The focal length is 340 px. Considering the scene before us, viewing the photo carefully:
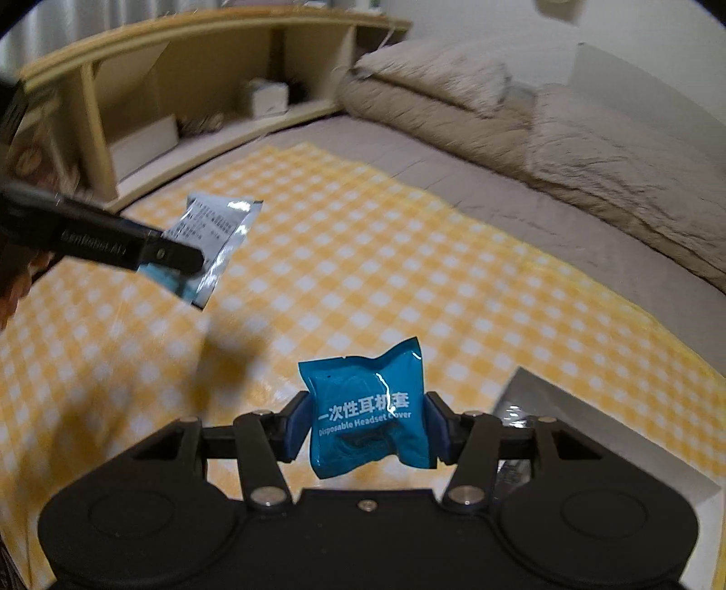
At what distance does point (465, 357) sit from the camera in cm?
33.6

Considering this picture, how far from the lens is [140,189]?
443 millimetres

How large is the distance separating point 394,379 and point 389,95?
2.722 ft

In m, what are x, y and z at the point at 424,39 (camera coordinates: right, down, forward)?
(0.154, -0.792, 0.719)

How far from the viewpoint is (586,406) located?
0.246 meters

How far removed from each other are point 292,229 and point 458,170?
16.11 inches

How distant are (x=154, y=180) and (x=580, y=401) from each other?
0.671m

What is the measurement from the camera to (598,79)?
2.127 feet

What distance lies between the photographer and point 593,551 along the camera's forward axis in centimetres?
3.4

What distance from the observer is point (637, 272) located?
0.479 metres

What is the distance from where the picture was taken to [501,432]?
8.1cm

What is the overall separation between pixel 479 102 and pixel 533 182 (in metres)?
0.241

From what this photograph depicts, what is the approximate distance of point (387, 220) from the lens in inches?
19.02

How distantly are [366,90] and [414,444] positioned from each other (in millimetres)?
883

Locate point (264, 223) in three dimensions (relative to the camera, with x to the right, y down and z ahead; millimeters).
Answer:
(-147, -129, 442)

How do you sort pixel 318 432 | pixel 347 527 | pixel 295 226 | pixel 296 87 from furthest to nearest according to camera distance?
pixel 296 87, pixel 295 226, pixel 318 432, pixel 347 527

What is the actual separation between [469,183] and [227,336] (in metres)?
0.538

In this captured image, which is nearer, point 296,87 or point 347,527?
point 347,527

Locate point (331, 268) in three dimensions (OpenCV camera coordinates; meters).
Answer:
(-0.046, -0.057, 0.404)

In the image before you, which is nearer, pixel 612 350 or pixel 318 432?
pixel 318 432

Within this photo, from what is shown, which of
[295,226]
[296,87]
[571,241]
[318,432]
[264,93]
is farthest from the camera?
[296,87]

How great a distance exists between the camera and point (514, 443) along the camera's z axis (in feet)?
0.267
